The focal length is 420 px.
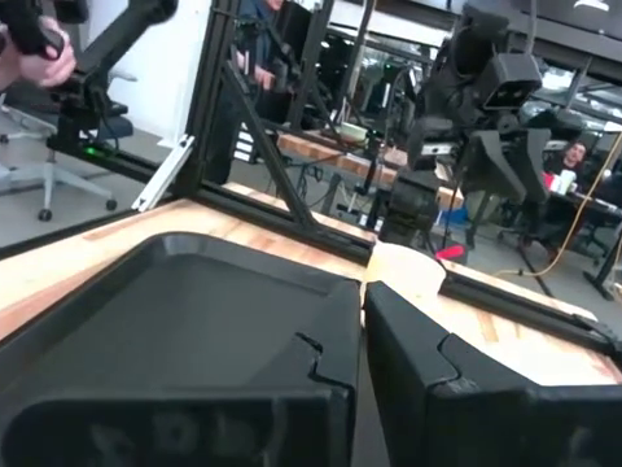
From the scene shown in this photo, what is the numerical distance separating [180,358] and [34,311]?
12.9 centimetres

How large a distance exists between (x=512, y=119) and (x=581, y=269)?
4.414 metres

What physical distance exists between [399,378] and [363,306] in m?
0.023

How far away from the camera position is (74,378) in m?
0.320

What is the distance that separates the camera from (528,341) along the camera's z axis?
1.905ft

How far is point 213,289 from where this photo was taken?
485 mm

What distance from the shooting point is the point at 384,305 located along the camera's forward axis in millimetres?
88

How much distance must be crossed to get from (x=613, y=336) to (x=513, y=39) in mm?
486

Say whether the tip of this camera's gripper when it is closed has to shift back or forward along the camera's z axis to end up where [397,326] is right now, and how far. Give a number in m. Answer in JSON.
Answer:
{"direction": "back", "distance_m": 0.031}

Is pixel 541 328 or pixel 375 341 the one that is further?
pixel 541 328

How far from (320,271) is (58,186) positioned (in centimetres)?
272.4

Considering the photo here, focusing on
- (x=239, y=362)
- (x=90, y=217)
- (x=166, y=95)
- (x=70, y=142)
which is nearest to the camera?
(x=239, y=362)

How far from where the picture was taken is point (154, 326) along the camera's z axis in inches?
15.86

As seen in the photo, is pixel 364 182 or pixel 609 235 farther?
pixel 609 235

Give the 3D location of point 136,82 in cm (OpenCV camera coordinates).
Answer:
(-146.4, -127.3, 361.7)

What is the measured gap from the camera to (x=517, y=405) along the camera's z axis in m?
0.036

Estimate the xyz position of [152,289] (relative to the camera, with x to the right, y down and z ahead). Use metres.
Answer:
(-0.167, 0.060, 0.455)

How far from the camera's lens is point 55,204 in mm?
2501

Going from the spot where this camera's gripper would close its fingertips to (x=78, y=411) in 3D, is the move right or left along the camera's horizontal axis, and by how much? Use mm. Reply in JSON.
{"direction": "left", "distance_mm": 35}

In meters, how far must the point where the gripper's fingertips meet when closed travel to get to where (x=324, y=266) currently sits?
0.525

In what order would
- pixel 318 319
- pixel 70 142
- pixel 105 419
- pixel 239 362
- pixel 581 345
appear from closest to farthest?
pixel 105 419 < pixel 318 319 < pixel 239 362 < pixel 581 345 < pixel 70 142

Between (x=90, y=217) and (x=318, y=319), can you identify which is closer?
(x=318, y=319)

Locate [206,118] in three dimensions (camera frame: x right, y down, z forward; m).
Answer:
(-0.170, -0.188, 0.700)

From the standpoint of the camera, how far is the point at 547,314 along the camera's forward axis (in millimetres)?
657

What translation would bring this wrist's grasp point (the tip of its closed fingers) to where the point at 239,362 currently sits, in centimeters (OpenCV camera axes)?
(-8.0, 9.8, 27.8)

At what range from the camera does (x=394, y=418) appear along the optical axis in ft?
0.254

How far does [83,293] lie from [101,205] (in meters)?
2.531
